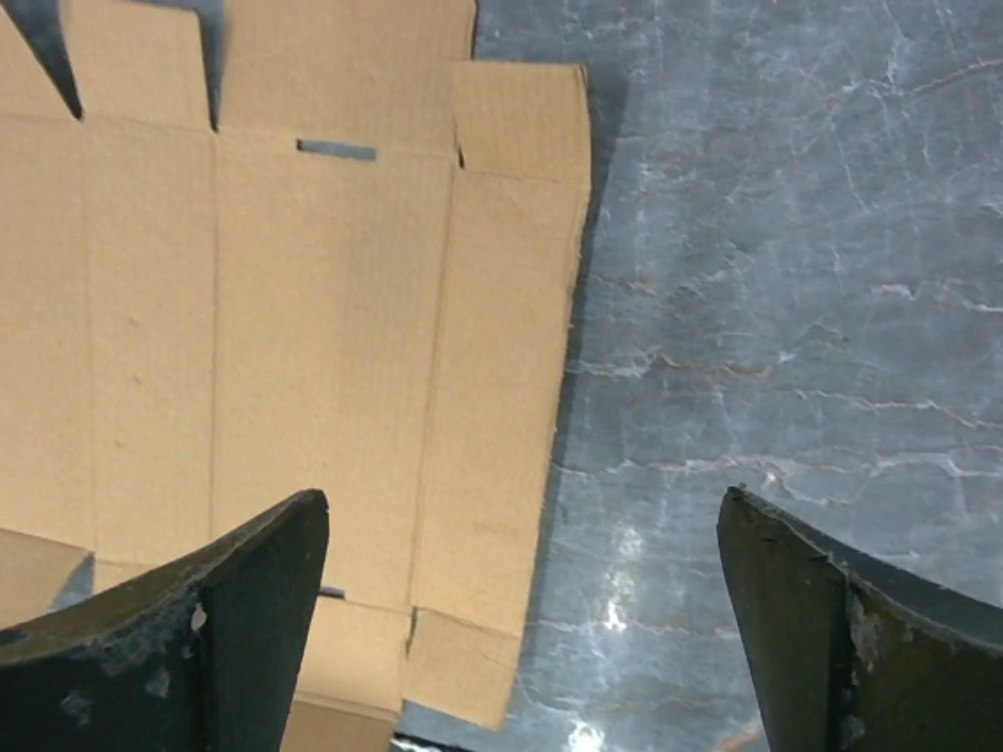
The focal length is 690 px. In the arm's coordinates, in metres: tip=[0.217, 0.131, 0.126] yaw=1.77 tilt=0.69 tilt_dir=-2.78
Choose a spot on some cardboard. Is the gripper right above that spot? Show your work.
Cardboard: at (305, 292)
Where the gripper would land: (562, 412)
Error right in the picture ~ -0.097 m
Error up in the picture ~ 0.045 m
Picture right, in the arm's axes = (cos(yaw), sin(yaw)) = (cos(1.77), sin(1.77)) = (-0.198, 0.980)
Picture up, in the arm's axes = (-sin(yaw), cos(yaw)) = (-0.980, -0.198)
Move = error right * picture right + error up * picture up = -0.097 * (-0.198, 0.980) + 0.045 * (-0.980, -0.198) = (-0.025, -0.104) m
New position = tip + move = (0.217, 0.131) + (-0.025, -0.104) = (0.192, 0.027) m
Length of the move = sqrt((-0.025)**2 + (-0.104)**2) = 0.107 m
Lined up (within 0.02 m)? 0.107 >= 0.02, so no
